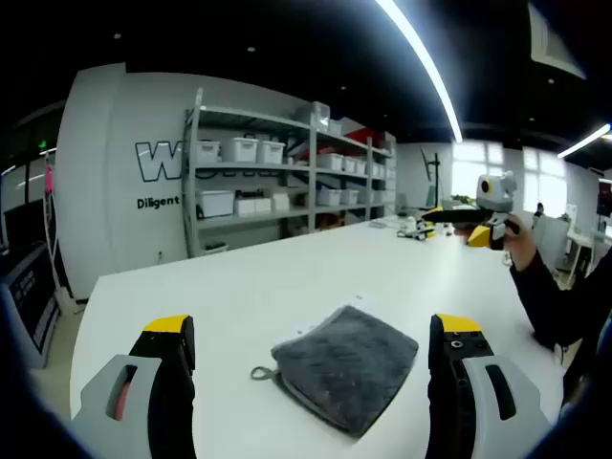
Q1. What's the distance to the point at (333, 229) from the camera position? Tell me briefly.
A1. The distance from the camera to the point at (333, 229) is 1.27 meters.

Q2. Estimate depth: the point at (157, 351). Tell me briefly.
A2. Seen from the camera, the point at (157, 351) lies at a depth of 0.05 meters.

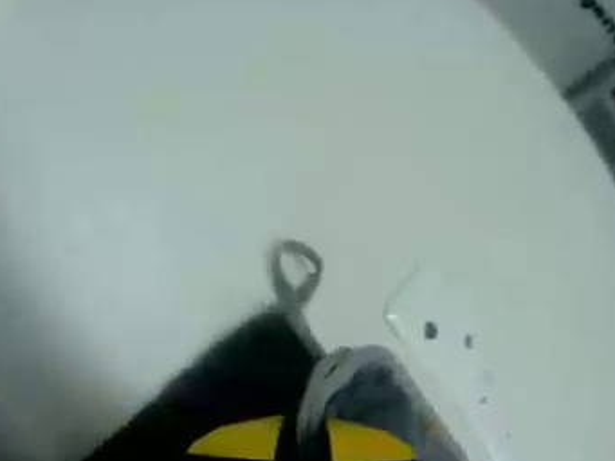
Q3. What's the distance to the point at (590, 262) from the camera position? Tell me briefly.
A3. The distance from the camera to the point at (590, 262) is 0.36 meters.

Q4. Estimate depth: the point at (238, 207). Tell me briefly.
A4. Seen from the camera, the point at (238, 207) lies at a depth of 0.19 meters.

